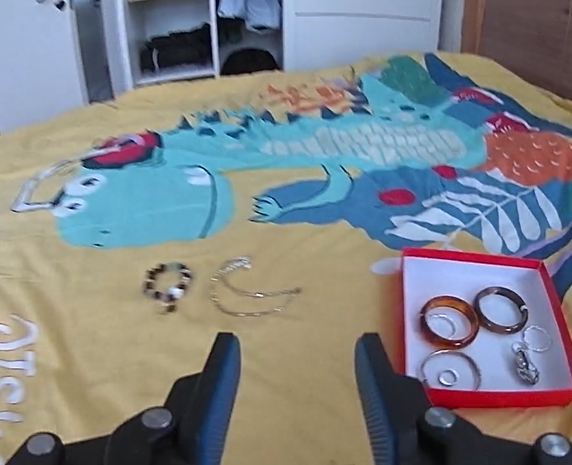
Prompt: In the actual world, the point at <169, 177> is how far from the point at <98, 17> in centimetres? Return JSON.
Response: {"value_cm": 158.7}

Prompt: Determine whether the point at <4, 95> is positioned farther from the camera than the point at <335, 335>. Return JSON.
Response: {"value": true}

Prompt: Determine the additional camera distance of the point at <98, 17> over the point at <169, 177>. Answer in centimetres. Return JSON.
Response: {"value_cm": 95.1}

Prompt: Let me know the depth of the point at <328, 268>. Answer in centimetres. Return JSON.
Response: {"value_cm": 51.1}

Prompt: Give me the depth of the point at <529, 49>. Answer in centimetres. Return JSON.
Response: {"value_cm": 105.0}

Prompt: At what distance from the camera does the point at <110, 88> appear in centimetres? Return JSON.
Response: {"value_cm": 185.9}

